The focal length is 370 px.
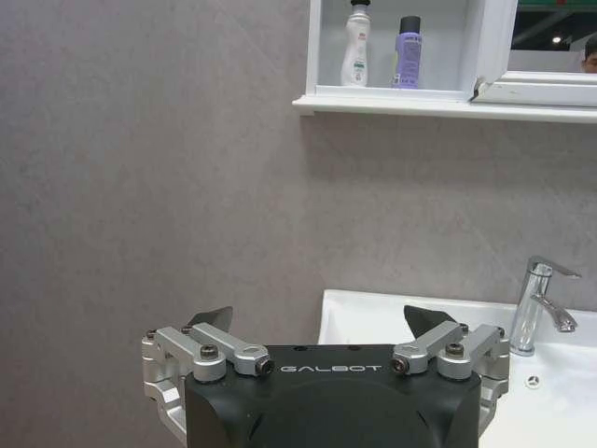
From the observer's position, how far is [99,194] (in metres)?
0.809

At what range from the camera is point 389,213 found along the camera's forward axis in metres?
0.756

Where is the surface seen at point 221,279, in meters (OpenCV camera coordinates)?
(-0.176, 0.113, 0.825)

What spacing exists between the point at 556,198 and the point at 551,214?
0.032 m

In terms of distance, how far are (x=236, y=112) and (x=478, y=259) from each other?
1.905 ft

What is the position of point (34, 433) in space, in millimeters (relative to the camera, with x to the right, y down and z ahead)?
(-716, 549, 984)

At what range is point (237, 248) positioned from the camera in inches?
31.73

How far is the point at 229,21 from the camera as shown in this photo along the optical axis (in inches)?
27.95

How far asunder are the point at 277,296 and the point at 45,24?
73.7 cm

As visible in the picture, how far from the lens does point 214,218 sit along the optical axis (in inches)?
31.36

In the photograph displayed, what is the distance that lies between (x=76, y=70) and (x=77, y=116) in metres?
0.091

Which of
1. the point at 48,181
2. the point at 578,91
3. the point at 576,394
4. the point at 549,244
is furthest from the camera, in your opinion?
the point at 48,181

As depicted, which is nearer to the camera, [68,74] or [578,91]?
[578,91]

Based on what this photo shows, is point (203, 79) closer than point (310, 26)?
No

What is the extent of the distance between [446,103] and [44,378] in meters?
1.125

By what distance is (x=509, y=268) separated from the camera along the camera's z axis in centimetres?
75.6

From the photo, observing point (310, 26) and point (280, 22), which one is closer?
point (310, 26)

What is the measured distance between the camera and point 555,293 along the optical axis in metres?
0.754

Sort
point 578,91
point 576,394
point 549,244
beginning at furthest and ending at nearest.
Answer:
point 549,244, point 576,394, point 578,91

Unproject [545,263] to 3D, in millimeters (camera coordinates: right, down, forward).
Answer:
(432, 61, 644)

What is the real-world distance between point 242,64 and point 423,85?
0.351m

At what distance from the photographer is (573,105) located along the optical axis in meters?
0.587

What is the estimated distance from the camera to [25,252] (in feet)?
2.817
